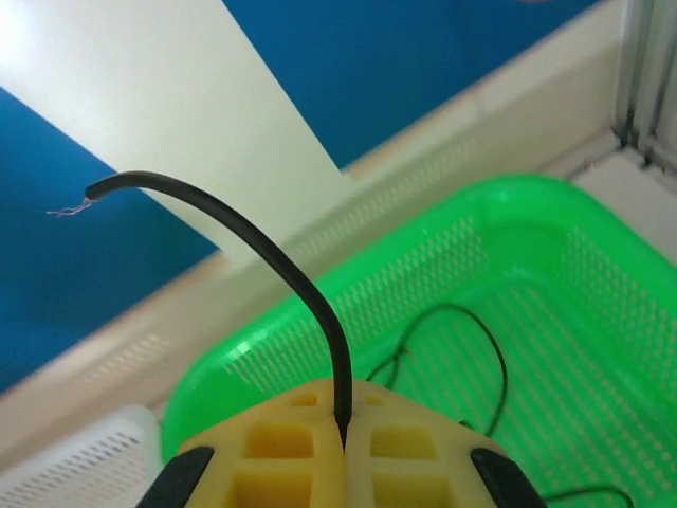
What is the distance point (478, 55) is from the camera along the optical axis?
0.306 m

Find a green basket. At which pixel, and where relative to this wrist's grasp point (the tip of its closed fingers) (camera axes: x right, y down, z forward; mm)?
[529, 197], offset (137, -74, 202)

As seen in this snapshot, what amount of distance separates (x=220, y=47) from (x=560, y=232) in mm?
260

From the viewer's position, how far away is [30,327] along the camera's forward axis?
1.160 ft

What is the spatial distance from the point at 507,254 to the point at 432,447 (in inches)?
12.30

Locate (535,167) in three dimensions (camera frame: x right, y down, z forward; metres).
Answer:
(0.203, -0.088, 0.422)

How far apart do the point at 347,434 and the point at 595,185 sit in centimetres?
40.6

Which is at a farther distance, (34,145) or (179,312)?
(179,312)

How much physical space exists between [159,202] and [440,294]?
24.5 centimetres

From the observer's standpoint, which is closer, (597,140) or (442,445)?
(442,445)

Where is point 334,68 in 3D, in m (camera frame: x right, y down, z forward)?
(-0.001, -0.124, 0.277)

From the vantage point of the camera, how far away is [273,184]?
33.1 centimetres

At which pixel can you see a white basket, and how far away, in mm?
(74, 467), 385 mm

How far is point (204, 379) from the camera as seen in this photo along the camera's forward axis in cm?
35.3

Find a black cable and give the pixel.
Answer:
[307,287]

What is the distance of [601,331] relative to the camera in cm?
30.8

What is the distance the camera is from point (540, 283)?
349mm

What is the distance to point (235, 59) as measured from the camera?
25.2 cm

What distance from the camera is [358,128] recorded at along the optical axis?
1.044ft

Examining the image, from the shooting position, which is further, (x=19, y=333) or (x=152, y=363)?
(x=152, y=363)
